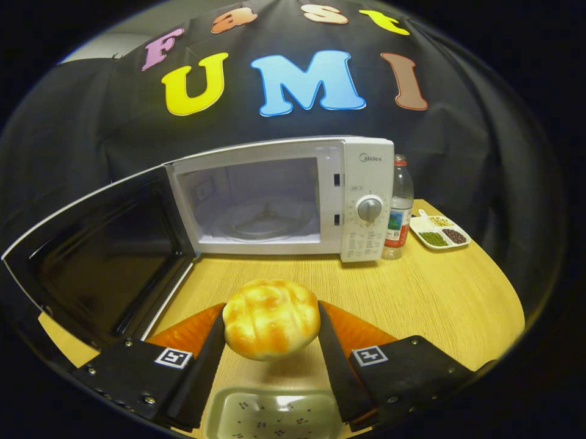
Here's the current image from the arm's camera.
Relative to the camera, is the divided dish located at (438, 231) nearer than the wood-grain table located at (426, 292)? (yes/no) No.
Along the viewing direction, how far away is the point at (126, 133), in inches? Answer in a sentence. The distance from the camera to the point at (126, 133) is 23.0in.
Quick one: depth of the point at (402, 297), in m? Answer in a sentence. Seen from the camera, the point at (402, 297) lies at a depth of 0.256m.
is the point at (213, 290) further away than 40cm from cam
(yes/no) No.
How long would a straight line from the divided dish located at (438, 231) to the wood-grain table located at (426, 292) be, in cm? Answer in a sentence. A string stretched from the divided dish located at (438, 231) to the wood-grain table located at (426, 292) would measure 22.4cm.
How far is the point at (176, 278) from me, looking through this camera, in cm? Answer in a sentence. The z-distance from the camera to the point at (176, 278) is 30.3cm.
